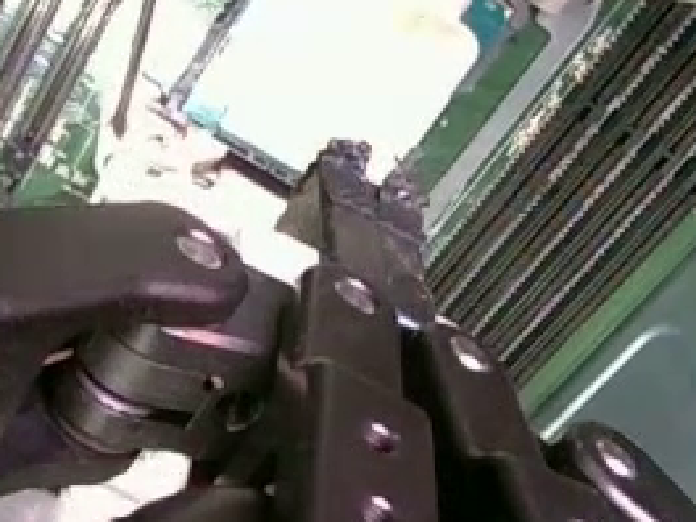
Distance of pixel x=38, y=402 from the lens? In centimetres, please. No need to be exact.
11
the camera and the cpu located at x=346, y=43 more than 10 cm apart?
Yes
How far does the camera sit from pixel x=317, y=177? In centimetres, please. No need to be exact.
16
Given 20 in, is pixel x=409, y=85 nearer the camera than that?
Yes
